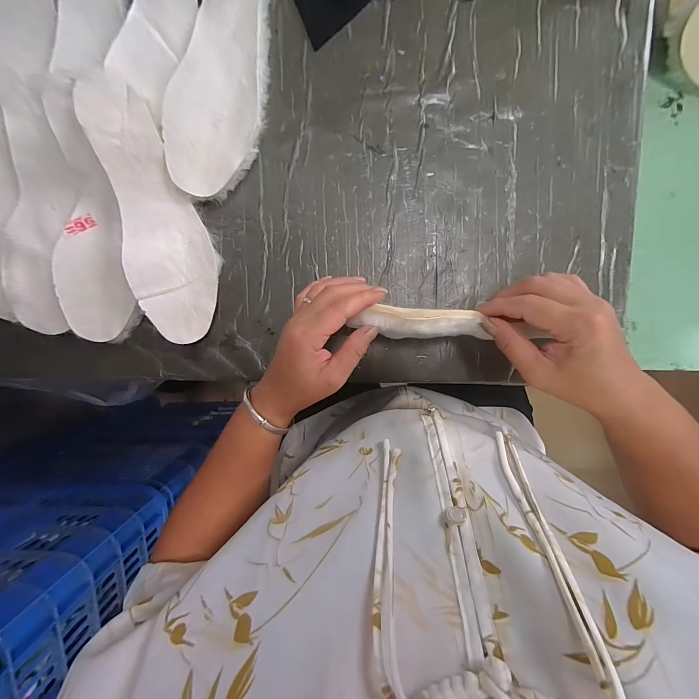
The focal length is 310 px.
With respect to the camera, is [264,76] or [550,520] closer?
[550,520]

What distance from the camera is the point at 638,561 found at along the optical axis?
0.555ft

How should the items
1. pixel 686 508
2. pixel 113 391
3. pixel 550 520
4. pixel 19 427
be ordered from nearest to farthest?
pixel 550 520, pixel 686 508, pixel 113 391, pixel 19 427

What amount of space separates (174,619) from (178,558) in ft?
0.401

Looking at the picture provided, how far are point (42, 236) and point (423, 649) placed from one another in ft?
1.670

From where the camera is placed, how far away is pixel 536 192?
0.330 m

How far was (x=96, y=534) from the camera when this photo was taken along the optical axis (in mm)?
512

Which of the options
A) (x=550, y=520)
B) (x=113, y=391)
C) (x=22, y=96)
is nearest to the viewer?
(x=550, y=520)

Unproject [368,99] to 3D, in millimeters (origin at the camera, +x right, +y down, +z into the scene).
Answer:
(22, -273, 338)

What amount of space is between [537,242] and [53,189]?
0.532 meters

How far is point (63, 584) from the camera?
1.433 ft

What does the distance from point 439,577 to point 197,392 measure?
3.858 feet

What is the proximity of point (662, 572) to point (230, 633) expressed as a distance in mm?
231

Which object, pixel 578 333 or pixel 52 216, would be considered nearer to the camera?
pixel 578 333

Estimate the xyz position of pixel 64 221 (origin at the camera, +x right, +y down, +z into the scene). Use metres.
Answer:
(-0.319, -0.144, 0.353)

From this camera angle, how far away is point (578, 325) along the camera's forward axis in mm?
212

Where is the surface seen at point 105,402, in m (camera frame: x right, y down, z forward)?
(-0.411, 0.089, 0.535)

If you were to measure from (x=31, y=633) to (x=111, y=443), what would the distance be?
26.52 inches

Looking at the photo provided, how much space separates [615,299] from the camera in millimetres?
329

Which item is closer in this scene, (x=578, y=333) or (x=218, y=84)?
(x=578, y=333)

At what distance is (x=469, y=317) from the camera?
26.4 cm

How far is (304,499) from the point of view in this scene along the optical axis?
9.14 inches

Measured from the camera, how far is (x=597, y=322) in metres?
0.211
